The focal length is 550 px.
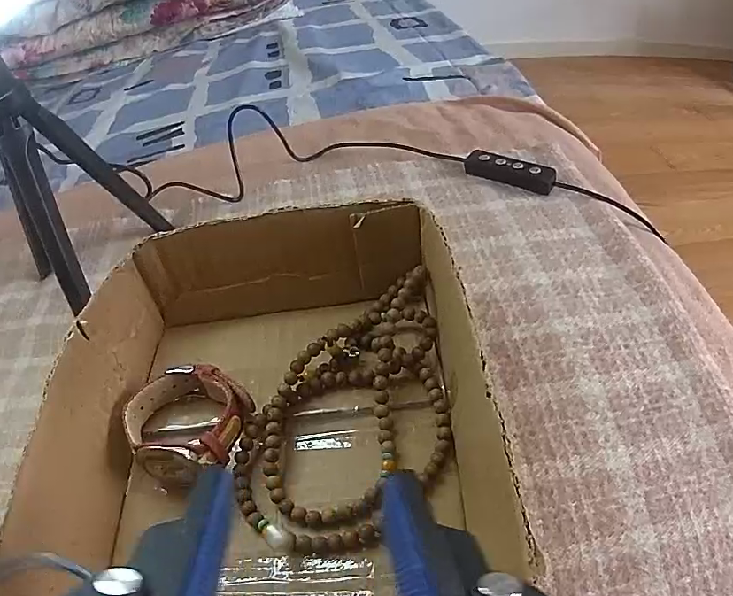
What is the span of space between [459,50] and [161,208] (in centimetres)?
48.7

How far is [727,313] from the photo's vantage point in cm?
70.0

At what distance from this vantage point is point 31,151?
0.28 metres

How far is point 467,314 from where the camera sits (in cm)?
20.5

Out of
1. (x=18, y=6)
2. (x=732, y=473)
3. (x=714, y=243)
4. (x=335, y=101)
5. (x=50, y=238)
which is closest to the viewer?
(x=732, y=473)

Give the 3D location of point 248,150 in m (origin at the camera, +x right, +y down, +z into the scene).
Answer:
(-0.108, -0.139, 0.490)

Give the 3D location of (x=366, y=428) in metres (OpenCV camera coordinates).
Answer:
(0.001, 0.059, 0.242)

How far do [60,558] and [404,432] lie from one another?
0.517 ft

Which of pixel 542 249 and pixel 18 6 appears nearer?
pixel 18 6

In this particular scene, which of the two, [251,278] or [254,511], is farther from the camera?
[251,278]

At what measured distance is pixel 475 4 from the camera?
1.44 meters

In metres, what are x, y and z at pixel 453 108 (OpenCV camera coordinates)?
(0.088, -0.185, 0.507)

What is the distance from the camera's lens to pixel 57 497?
18.5 cm

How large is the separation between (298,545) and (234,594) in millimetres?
33

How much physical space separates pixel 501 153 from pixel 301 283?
0.734 feet

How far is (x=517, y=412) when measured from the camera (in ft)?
0.80

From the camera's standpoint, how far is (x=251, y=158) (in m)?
0.47

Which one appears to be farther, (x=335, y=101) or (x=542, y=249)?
(x=335, y=101)

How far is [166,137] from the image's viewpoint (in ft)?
1.95

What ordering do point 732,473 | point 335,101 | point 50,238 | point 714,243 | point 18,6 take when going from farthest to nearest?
point 714,243 > point 335,101 > point 50,238 > point 18,6 > point 732,473

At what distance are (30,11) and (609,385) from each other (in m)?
1.16

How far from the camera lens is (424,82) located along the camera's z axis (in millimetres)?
604

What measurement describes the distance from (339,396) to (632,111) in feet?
4.29
